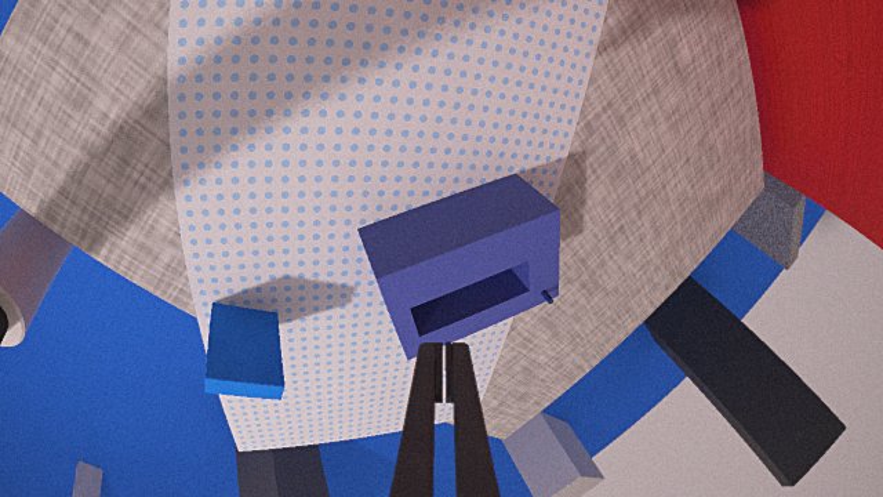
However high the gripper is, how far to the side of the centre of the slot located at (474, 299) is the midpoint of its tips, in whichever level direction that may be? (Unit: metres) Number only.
0.15
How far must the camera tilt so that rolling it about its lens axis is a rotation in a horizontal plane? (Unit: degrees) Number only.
40
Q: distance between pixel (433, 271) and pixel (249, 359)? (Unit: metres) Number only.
0.17
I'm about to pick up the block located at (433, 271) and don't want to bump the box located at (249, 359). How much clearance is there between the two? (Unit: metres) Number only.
0.10
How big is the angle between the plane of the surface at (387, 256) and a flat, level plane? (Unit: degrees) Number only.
90
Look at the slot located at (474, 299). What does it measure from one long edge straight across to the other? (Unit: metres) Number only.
0.04
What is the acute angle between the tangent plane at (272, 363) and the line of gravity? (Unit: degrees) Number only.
0
